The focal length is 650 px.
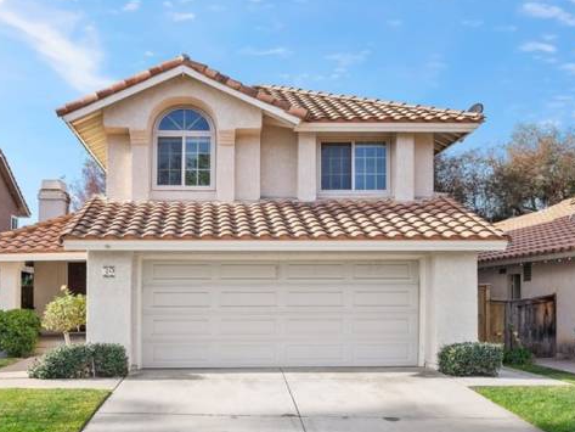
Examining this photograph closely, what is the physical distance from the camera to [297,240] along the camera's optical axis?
11445mm

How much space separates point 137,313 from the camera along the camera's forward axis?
38.9 ft

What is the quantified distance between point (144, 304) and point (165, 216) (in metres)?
1.73

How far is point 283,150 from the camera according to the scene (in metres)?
13.8

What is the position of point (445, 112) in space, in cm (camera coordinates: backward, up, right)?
(-1418, 224, 342)

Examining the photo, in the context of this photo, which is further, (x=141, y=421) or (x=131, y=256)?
(x=131, y=256)

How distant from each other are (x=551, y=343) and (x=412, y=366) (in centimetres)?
564

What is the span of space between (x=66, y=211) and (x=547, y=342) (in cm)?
1411

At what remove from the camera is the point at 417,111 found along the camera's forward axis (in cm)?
1409

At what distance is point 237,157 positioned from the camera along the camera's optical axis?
13.5 m

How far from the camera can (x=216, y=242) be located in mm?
11338

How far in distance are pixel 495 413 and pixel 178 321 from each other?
5960mm

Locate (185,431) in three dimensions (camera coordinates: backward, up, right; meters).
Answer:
(-7.66, -2.57, -1.22)

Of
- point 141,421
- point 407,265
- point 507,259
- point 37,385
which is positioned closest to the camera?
point 141,421

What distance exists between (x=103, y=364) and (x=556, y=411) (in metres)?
7.09

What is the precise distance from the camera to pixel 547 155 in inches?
1436

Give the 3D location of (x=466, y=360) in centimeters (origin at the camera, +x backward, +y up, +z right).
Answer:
(-1149, -254, 313)

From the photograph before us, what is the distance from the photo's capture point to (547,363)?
15.0 meters

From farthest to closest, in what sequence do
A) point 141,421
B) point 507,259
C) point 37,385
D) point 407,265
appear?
1. point 507,259
2. point 407,265
3. point 37,385
4. point 141,421

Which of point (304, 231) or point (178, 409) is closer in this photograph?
point (178, 409)

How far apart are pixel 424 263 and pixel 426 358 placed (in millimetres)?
1799

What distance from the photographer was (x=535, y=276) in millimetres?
17621

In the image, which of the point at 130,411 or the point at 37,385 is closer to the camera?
the point at 130,411
